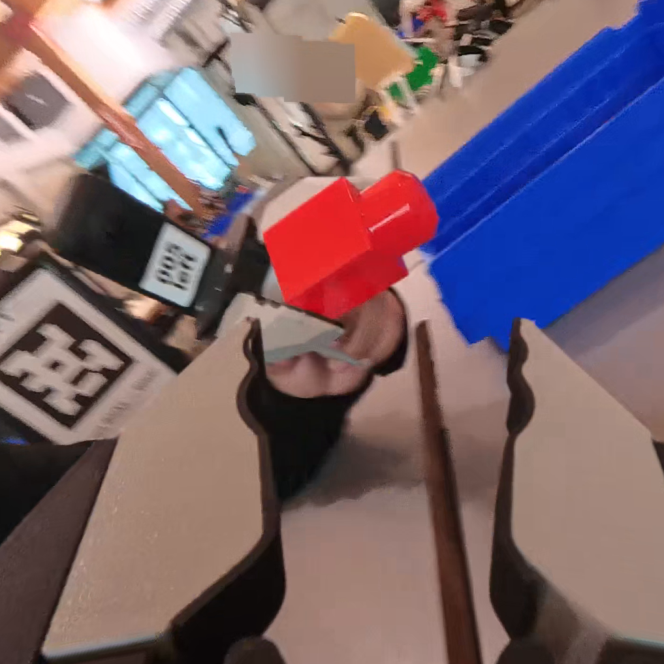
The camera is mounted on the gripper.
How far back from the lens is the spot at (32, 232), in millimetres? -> It's 2021 mm away.
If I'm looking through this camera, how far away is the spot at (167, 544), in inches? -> Looks like 2.9 in.
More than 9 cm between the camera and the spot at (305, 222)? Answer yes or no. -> Yes
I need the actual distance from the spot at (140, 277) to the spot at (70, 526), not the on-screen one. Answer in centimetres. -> ~24.2 cm
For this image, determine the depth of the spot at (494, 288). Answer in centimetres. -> It's about 36.2 cm away.
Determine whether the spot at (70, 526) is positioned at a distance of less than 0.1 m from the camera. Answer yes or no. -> Yes
